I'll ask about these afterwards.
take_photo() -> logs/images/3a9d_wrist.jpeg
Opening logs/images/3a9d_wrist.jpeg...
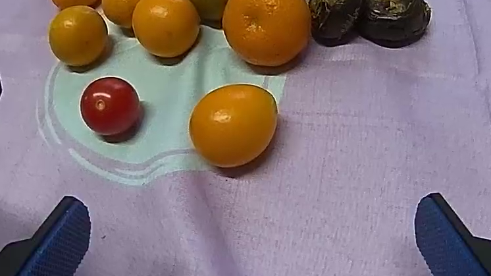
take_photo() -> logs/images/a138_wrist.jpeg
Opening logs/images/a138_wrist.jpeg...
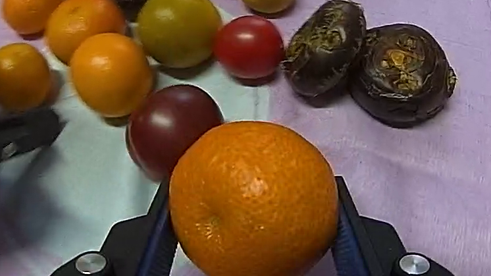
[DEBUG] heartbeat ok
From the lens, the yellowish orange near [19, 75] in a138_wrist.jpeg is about 17.6 cm away.
